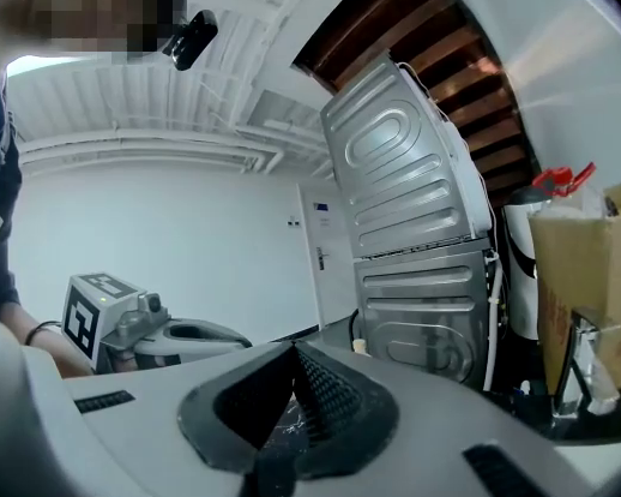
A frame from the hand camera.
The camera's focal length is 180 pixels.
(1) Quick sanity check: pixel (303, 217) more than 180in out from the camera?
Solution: Nope.
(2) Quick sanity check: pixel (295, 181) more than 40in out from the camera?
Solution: Yep.
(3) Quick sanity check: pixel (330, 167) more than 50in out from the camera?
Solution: Yep.
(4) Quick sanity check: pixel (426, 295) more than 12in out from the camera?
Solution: Yep.
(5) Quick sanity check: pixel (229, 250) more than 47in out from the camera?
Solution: Yep.
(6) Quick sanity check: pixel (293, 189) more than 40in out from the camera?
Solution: Yep.
